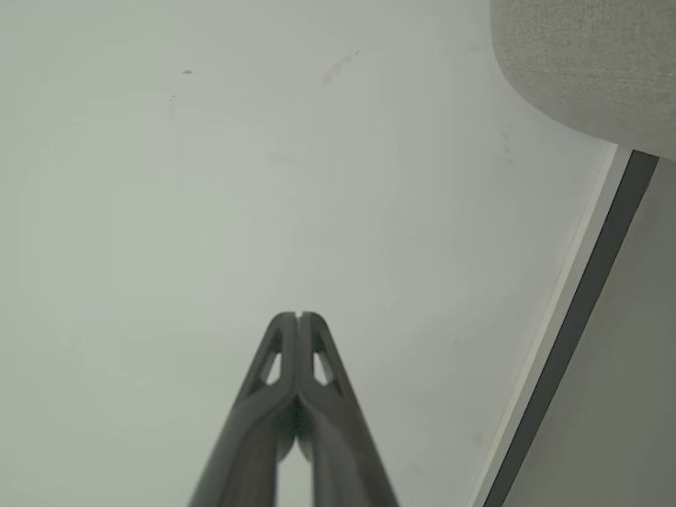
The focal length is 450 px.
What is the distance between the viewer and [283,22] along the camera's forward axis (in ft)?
1.660

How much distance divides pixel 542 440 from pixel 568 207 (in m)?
0.413

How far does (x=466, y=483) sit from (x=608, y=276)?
0.446 metres

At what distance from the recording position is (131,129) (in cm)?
51.9

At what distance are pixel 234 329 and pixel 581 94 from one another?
1.633 feet

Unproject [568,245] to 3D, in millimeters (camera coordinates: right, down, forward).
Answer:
(323, -10, 659)

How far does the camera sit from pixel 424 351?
68.9 centimetres

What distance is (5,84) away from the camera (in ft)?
1.570

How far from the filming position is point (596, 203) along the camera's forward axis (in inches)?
24.89

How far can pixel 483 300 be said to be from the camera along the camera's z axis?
0.672 meters

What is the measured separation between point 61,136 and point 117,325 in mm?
260

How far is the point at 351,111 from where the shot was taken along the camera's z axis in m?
0.550

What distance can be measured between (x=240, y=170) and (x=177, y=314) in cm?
22.4

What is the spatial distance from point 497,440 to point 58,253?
76.4cm

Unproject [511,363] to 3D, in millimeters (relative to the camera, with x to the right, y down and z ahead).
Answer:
(274, 177, 723)

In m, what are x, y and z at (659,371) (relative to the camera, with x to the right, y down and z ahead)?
(0.410, 0.152, 0.580)

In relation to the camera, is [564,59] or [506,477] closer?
[564,59]

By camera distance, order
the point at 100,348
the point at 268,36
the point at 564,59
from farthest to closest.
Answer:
the point at 100,348 → the point at 268,36 → the point at 564,59

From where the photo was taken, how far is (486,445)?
0.781 metres

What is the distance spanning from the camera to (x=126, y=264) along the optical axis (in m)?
0.574

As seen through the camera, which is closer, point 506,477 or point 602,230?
point 602,230

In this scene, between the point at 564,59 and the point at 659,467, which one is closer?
the point at 564,59

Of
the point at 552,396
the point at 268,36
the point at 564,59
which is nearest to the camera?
the point at 564,59
